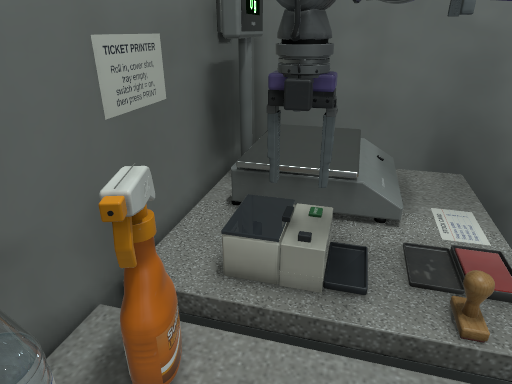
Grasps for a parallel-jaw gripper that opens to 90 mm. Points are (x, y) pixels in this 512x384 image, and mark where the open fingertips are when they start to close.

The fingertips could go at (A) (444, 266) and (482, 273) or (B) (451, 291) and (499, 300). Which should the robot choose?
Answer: B

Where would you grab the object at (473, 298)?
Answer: [[450, 290], [498, 296]]

